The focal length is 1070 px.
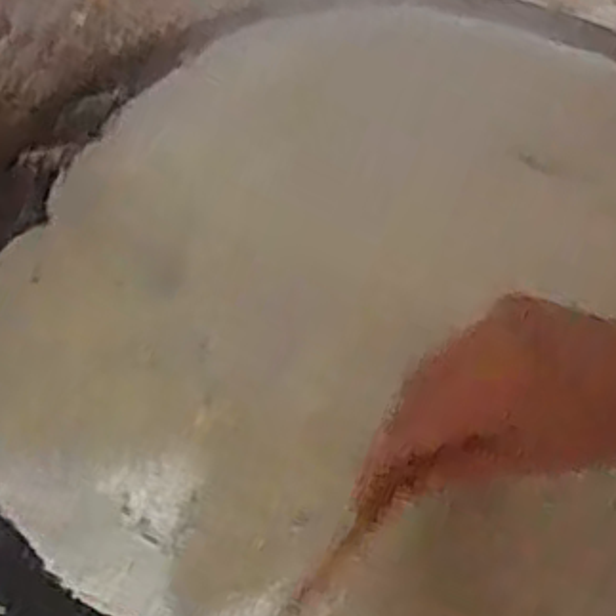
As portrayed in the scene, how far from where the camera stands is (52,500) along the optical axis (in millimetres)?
575

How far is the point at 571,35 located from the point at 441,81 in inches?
4.50

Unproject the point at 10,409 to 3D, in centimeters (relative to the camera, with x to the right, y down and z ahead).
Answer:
(-16.6, 5.7, 61.3)

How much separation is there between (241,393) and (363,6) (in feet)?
1.002

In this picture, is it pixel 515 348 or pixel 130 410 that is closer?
pixel 515 348

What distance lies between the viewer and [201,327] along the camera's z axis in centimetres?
62.0

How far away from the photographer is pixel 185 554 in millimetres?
551

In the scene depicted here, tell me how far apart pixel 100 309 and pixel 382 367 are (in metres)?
0.175

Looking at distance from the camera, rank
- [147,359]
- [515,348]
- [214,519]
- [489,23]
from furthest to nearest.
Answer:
[489,23] > [147,359] > [214,519] > [515,348]

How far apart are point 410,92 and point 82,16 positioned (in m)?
0.312

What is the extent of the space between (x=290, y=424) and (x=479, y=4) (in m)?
0.339

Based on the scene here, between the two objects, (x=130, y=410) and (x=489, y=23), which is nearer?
(x=130, y=410)

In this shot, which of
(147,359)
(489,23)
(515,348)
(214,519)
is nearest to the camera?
(515,348)

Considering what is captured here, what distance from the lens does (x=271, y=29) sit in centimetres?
71.9

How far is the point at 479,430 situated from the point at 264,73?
0.345 m

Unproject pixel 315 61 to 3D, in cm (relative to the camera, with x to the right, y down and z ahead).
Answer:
(0.6, -15.9, 69.9)

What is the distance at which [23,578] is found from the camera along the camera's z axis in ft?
1.830

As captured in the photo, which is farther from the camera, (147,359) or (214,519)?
(147,359)

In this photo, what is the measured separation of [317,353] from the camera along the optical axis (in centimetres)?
60.2

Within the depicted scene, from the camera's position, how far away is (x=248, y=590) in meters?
0.538

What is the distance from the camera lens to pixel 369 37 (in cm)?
71.2

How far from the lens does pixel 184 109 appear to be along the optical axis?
0.711 m

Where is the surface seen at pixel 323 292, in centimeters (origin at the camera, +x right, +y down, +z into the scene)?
(1.0, -0.9, 62.7)
